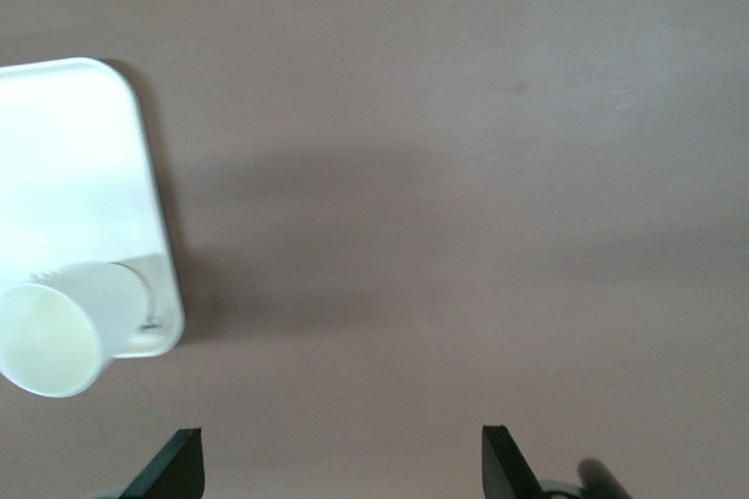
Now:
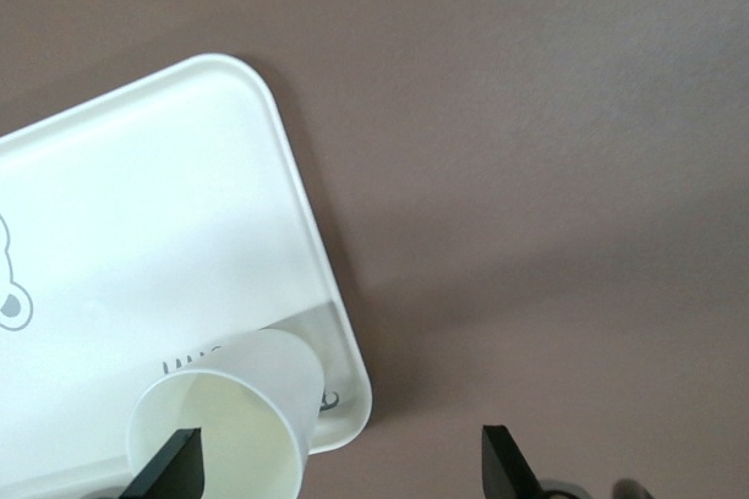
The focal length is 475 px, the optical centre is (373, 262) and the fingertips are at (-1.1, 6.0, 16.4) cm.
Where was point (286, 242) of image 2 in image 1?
[134, 203]
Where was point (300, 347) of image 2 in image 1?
[133, 282]
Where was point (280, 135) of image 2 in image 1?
[135, 123]
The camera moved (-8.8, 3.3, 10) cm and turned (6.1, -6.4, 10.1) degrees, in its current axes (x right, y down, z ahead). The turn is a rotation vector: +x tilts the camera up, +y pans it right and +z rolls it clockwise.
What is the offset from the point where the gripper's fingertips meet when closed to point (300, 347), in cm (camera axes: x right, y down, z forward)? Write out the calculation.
Match in image 1: (133, 282)
Lens distortion: small
With the camera's turn undone = (133, 282) rotated by (-6.1, 6.4, -10.1) degrees = (204, 367)
Shift in x = 204 − 300 = -96 px
Pixels from centre = 204 − 373 = -169 px
Depth = (focal length × move right − pixels from centre × move ahead) ÷ shift = (475 × (-8.8) − (-169) × 10) ÷ (-96) = (-4180 − (-1690)) ÷ (-96) = -2490 ÷ (-96) = 25.9 cm
Right of the camera = (x − centre x) × depth ÷ focal length = (300 − 373) × 25.9 ÷ 475 = -4.0 cm
Down from the camera = (y − centre y) × depth ÷ focal length = (347 − 262) × 25.9 ÷ 475 = 4.6 cm
Offset = (right, down, depth) − fingertips = (-4.0, 4.6, 25.9) − (-1.1, 6.0, 16.4) = (-2.9, -1.4, 9.5) cm
Between the fingers? no
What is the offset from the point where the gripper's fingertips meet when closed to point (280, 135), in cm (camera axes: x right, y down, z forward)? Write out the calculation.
Match in image 1: (135, 123)
Lens distortion: small
With the camera's turn undone = (135, 123) rotated by (-6.1, 6.4, -10.1) degrees = (187, 218)
Shift in x = 187 − 280 = -93 px
Pixels from centre = 187 − 373 = -186 px
Depth = (focal length × move right − pixels from centre × move ahead) ÷ shift = (475 × (-8.8) − (-186) × 10) ÷ (-93) = (-4180 − (-1860)) ÷ (-93) = -2320 ÷ (-93) = 24.9 cm
Right of the camera = (x − centre x) × depth ÷ focal length = (280 − 373) × 24.9 ÷ 475 = -4.9 cm
Down from the camera = (y − centre y) × depth ÷ focal length = (135 − 262) × 24.9 ÷ 475 = -6.7 cm
Offset = (right, down, depth) − fingertips = (-4.9, -6.7, 24.9) − (-1.1, 6.0, 16.4) = (-3.8, -12.7, 8.5) cm
Between the fingers? no
